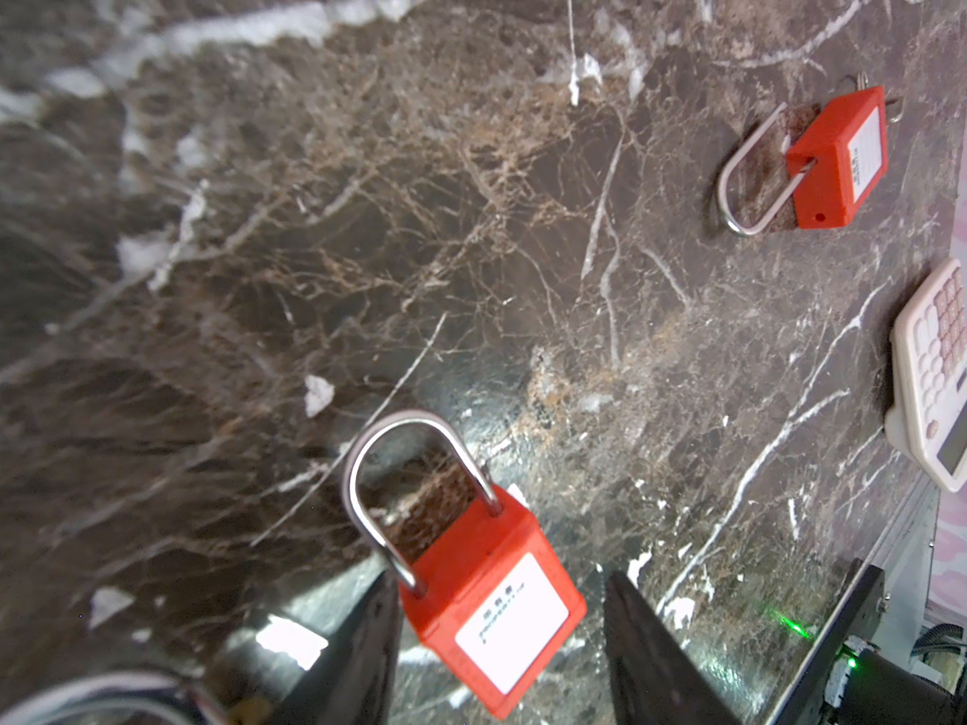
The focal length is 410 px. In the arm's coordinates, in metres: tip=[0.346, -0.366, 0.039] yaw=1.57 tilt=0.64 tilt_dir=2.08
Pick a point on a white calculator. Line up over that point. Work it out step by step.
White calculator: at (940, 376)
Where the gripper would land: (473, 572)
Offset right in the picture ≈ 0.418 m
Offset up in the picture ≈ 0.001 m
Picture right, in the arm's axes = (cos(yaw), sin(yaw)) = (cos(1.57), sin(1.57)) = (0.001, 1.000)
Picture up, in the arm's axes = (-sin(yaw), cos(yaw)) = (-1.000, 0.001)
Move = offset right × picture right + offset up × picture up = 0.418 × (0.001, 1.000) + 0.001 × (-1.000, 0.001) = (-0.001, 0.418) m
Target = tip + move = (0.346, -0.366) + (-0.001, 0.418) = (0.345, 0.052) m
Distance to move = √((-0.001)² + 0.418²) = 0.418 m
Lined up to begin with (within 0.02 m)? 0.418 ≥ 0.02, so no
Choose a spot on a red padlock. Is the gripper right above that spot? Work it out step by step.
Red padlock: at (500, 615)
Where the gripper would land: (473, 572)
Offset right in the picture ≈ 0.007 m
Offset up in the picture ≈ -0.013 m
Picture right, in the arm's axes = (cos(yaw), sin(yaw)) = (cos(1.57), sin(1.57)) = (0.001, 1.000)
Picture up, in the arm's axes = (-sin(yaw), cos(yaw)) = (-1.000, 0.001)
Move = offset right × picture right + offset up × picture up = 0.007 × (0.001, 1.000) + (-0.013) × (-1.000, 0.001) = (0.013, 0.007) m
Target = tip + move = (0.346, -0.366) + (0.013, 0.007) = (0.359, -0.359) m
Distance to move = √(0.013² + 0.007²) = 0.015 m
Lined up (within 0.02 m)? 0.015 < 0.02, so yes
